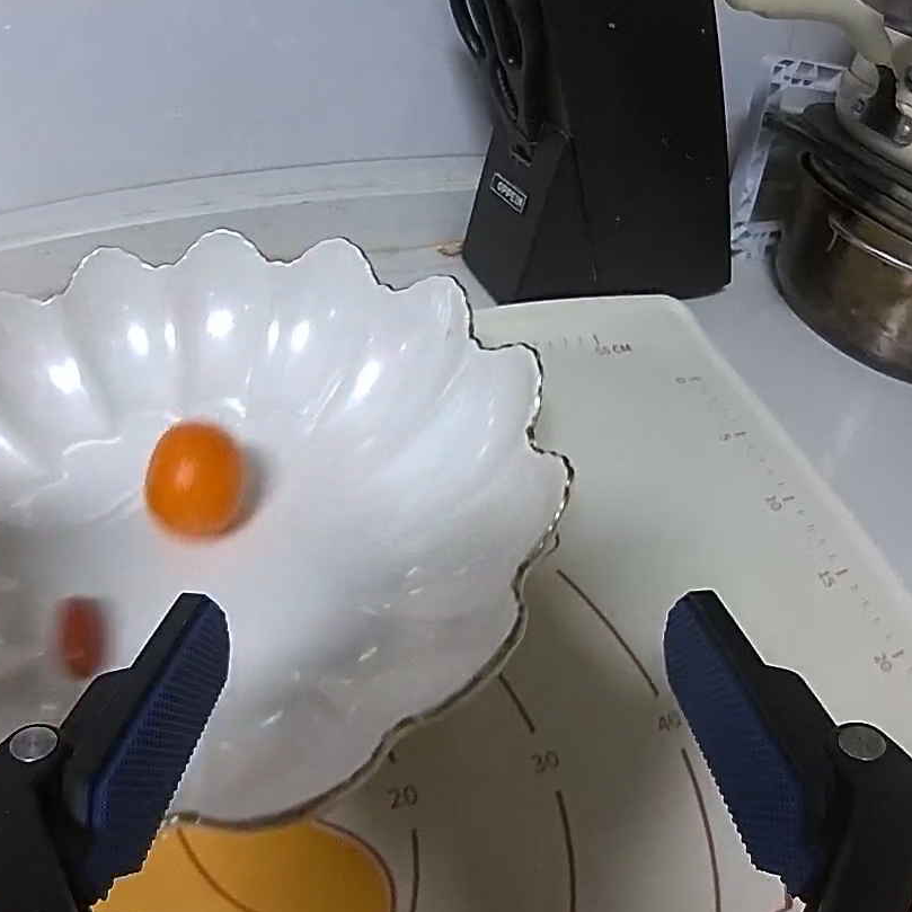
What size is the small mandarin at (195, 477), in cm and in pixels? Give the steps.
Real span ≈ 4.5 cm
Edges: (195, 422), (195, 537)
Span in the image = 537 − 422 = 115 px
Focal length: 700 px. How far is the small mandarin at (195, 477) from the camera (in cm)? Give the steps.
Depth = focal length × real span ÷ span in the image = 700 × 4.5 ÷ 115 = 27.4 cm
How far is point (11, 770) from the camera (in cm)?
6.3
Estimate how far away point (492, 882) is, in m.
0.179
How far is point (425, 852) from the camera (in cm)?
18.6
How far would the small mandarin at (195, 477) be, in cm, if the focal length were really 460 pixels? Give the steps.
Depth = focal length × real span ÷ span in the image = 460 × 4.5 ÷ 115 = 18.0 cm
